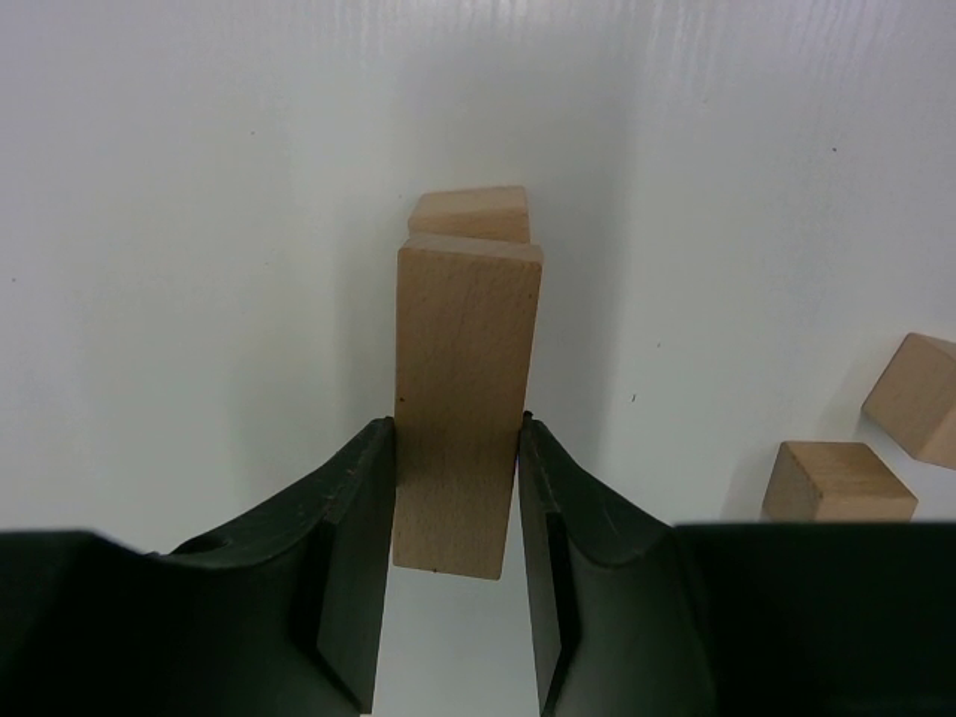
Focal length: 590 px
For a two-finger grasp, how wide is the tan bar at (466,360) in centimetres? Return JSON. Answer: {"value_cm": 2.9}
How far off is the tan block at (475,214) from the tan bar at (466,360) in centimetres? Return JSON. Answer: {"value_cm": 3.7}
